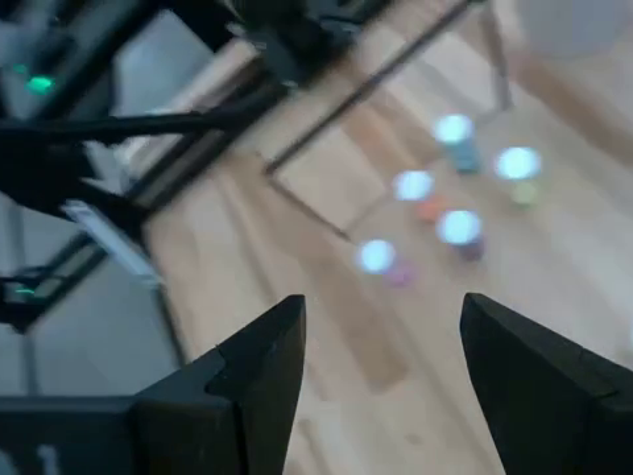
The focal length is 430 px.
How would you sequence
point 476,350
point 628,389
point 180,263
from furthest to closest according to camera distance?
point 180,263
point 476,350
point 628,389

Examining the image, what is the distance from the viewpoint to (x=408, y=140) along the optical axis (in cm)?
48.9

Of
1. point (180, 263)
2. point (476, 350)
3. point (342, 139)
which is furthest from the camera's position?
point (180, 263)

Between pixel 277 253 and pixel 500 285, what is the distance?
0.273 m

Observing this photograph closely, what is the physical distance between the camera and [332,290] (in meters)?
0.475

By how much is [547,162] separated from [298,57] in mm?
368

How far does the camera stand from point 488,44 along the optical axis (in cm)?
47.6

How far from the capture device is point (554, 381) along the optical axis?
0.208 ft

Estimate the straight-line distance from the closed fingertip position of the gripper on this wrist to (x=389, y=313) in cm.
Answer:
33.4

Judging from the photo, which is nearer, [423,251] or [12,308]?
[423,251]

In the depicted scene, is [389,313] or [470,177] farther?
[389,313]

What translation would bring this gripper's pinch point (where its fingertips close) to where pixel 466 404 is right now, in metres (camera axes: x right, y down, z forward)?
(0.099, 0.113, 0.221)

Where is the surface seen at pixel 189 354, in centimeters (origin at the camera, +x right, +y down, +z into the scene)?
(-15.8, 14.6, 55.0)

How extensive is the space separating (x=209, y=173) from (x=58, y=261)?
307 mm

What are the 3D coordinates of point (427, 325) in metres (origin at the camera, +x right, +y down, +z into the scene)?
(0.097, 0.076, 0.364)

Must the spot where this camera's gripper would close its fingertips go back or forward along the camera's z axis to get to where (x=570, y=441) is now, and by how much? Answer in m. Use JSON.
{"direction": "back", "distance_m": 0.048}

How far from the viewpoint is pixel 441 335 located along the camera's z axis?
35.6 centimetres

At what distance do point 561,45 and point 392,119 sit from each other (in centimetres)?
19.0

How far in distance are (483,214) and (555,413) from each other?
0.330 meters

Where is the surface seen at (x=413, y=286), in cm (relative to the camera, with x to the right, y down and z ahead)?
(8.8, 4.5, 38.2)

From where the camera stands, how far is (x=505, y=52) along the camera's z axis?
1.515 feet

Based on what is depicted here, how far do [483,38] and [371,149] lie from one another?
0.592ft

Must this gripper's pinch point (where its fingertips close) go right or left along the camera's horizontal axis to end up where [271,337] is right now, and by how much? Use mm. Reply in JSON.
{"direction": "left", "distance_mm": 27}

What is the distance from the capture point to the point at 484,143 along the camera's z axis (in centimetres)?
39.1

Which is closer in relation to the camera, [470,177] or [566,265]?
[566,265]

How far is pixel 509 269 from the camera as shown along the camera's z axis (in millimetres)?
344

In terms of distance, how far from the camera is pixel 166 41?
893mm
